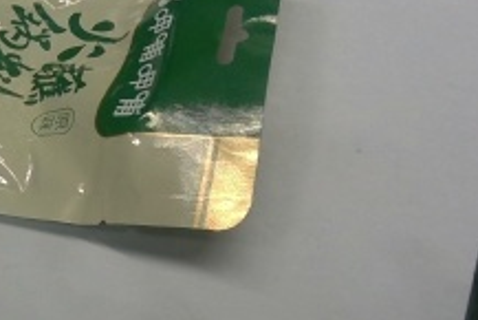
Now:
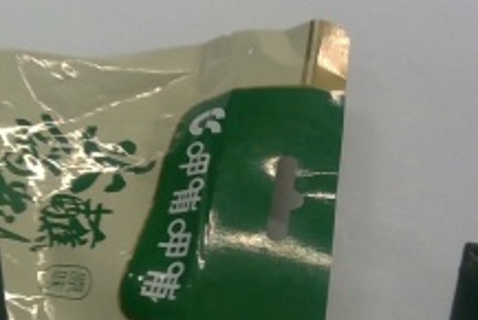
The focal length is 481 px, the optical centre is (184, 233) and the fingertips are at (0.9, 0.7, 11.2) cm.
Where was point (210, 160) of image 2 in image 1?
[173, 18]
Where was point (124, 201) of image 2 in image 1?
[103, 62]
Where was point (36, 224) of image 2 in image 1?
[29, 84]
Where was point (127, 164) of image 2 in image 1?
[106, 38]
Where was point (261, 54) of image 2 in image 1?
out of view
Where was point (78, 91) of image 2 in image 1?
out of view
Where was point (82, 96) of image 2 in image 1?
out of view
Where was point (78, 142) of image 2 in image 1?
[65, 24]
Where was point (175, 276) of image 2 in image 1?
[141, 100]
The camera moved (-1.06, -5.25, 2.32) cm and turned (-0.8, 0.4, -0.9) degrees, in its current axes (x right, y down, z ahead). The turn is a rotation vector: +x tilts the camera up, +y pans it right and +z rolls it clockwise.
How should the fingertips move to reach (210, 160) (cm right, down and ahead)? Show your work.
Match in image 1: (173, 18)
Lens distortion: small
Without the rotation = (173, 18) rotated by (0.8, -0.4, 0.9) degrees = (173, 10)
Parallax in y = 10 − 160 = -150 px
Pixels from centre = 10 − 233 = -223 px
Depth = (focal length × move down − pixels from centre × move ahead) ÷ parallax = (481 × (-5.25) − (-223) × 2.32) ÷ (-150) = (-2525.25 − (-517.36)) ÷ (-150) = -2007.89 ÷ (-150) = 13.4 cm
Right of the camera = (x − centre x) × depth ÷ focal length = (210 − 184) × 13.4 ÷ 481 = 0.7 cm
Down from the camera = (y − centre y) × depth ÷ focal length = (160 − 233) × 13.4 ÷ 481 = -2.0 cm
Offset = (right, down, depth) − fingertips = (0.7, -2.0, 13.4) − (0.9, 0.7, 11.2) = (-0.2, -2.7, 2.2) cm
Is that point where the fingertips would close? no
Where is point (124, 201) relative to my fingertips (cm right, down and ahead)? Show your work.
Match in image 1: (103, 62)
Lens distortion: small
Without the rotation = (103, 62) rotated by (0.8, -0.4, 0.9) degrees = (102, 53)
Parallax in y = 53 − 201 = -148 px
Pixels from centre = 53 − 233 = -180 px
Depth = (focal length × move down − pixels from centre × move ahead) ÷ parallax = (481 × (-5.25) − (-180) × 2.32) ÷ (-148) = (-2525.25 − (-417.6)) ÷ (-148) = -2107.65 ÷ (-148) = 14.2 cm
Right of the camera = (x − centre x) × depth ÷ focal length = (124 − 184) × 14.2 ÷ 481 = -1.8 cm
Down from the camera = (y − centre y) × depth ÷ focal length = (201 − 233) × 14.2 ÷ 481 = -0.9 cm
Offset = (right, down, depth) − fingertips = (-1.8, -0.9, 14.2) − (0.9, 0.7, 11.2) = (-2.7, -1.6, 3.0) cm
Is that point where the fingertips would close? no
